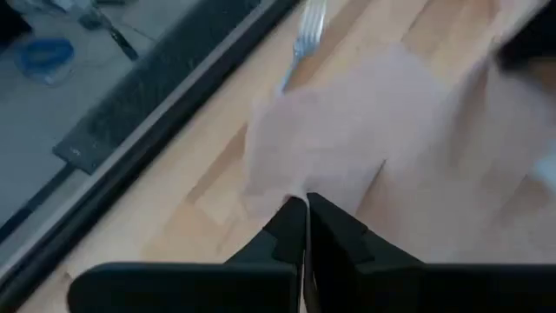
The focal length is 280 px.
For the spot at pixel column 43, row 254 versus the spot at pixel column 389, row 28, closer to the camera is the spot at pixel column 43, row 254.
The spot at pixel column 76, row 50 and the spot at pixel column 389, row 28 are one hundred eighty-eight centimetres apart.
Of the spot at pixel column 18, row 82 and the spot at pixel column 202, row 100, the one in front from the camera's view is the spot at pixel column 202, row 100.
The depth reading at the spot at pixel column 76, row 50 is one hundred sixty-one centimetres.
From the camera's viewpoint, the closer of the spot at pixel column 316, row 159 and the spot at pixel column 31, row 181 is the spot at pixel column 316, row 159.
